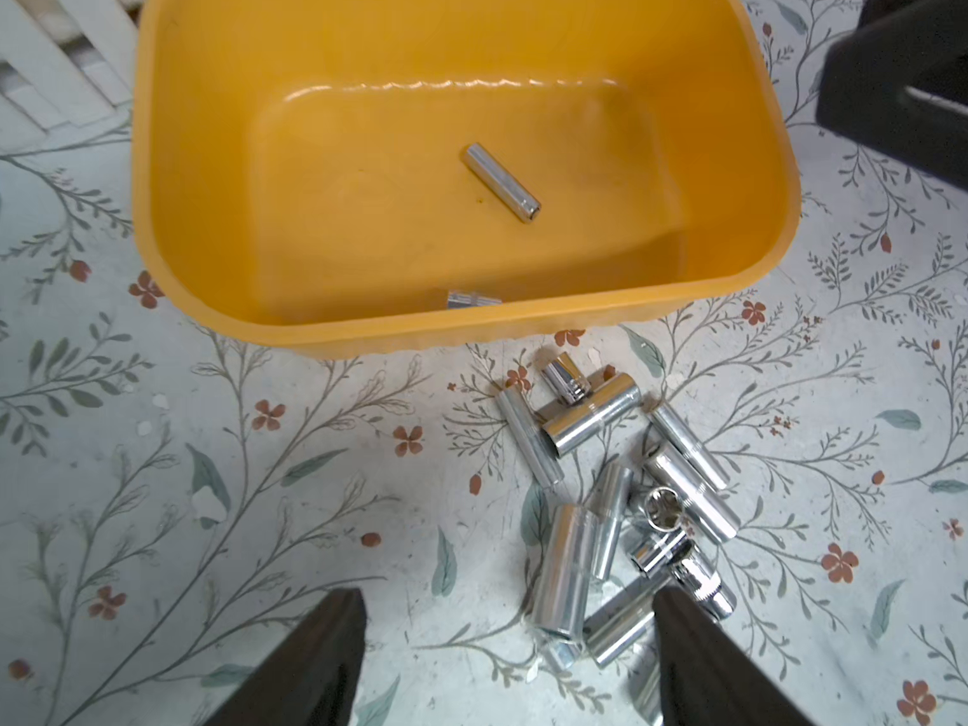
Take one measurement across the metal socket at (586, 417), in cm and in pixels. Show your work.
Real span ≈ 4.7 cm
Edge pixels: (551, 442), (635, 385)
Span in the image = sqrt((635 - 551)^2 + (442 - 385)^2) = 102 px
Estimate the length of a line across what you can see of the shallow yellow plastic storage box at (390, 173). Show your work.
Real span ≈ 24.6 cm
Edge pixels: (133, 173), (796, 173)
Span in the image = 796 - 133 = 663 px
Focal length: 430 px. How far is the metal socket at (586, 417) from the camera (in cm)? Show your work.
Depth = focal length * real span / span in the image = 430 * 4.7 / 102 = 19.8 cm
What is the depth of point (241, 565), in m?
0.17
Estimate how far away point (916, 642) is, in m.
0.20
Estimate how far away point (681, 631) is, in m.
0.08
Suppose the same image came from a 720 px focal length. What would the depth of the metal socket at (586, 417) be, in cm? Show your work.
Depth = focal length * real span / span in the image = 720 * 4.7 / 102 = 33.2 cm
